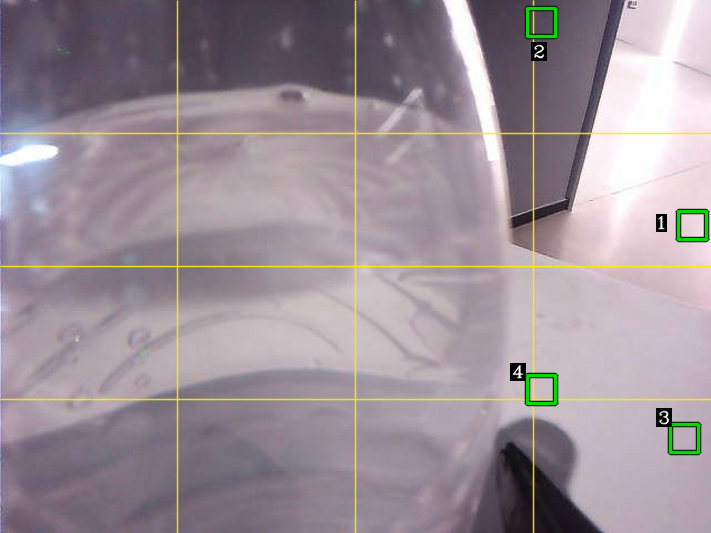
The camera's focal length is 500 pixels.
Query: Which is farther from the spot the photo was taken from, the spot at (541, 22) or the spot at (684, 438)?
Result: spot at (541, 22)
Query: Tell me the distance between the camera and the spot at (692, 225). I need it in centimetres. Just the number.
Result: 216
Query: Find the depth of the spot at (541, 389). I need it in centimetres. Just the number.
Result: 27
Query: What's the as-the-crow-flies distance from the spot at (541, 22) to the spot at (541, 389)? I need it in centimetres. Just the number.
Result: 165
